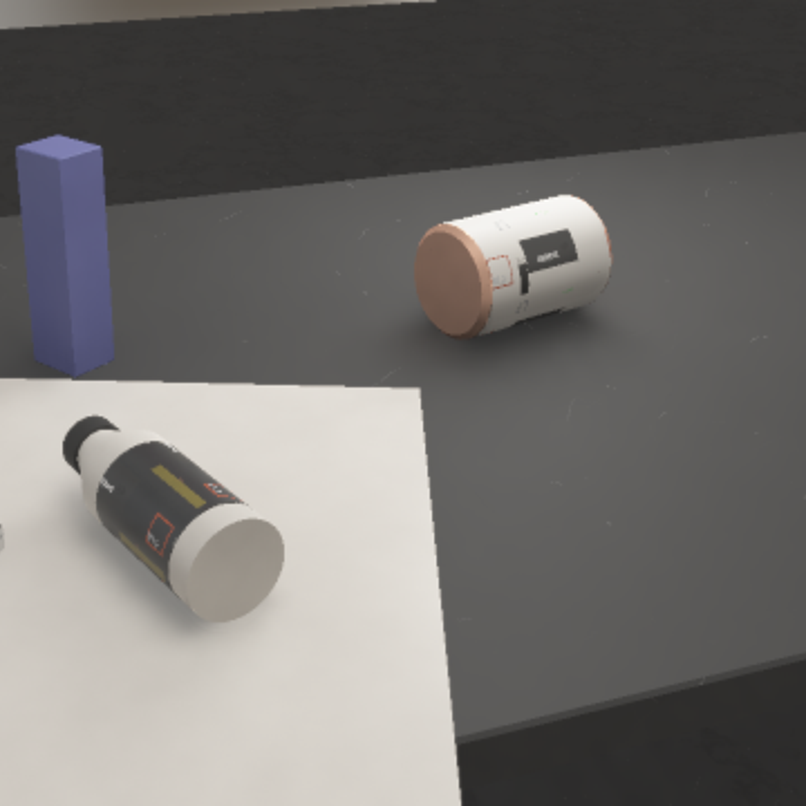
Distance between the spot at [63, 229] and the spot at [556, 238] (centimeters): 30.6
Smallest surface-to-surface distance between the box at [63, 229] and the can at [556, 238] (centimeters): 19.8
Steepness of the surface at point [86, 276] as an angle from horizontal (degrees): 90
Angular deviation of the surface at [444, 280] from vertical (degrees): 0
